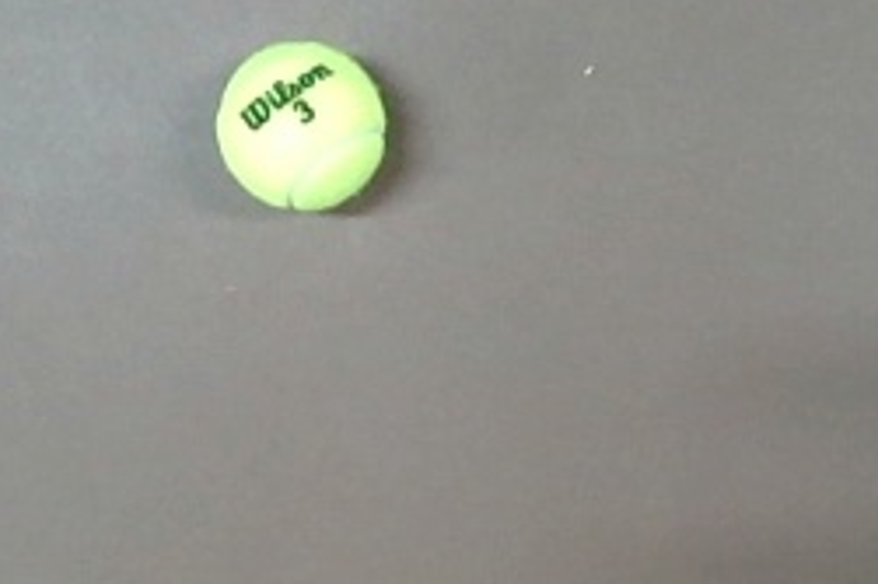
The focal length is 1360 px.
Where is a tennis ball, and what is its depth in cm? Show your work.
Location: (302, 110)
Edges: (218, 127), (383, 127)
Size in pixels = 383 - 218 = 165 px
Actual size ≈ 6.6 cm
Depth = focal length × actual size / size in pixels = 1360 × 6.6 / 165 = 54.4 cm
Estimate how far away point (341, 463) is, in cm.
61.9
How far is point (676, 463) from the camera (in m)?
0.612
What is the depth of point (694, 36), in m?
0.581
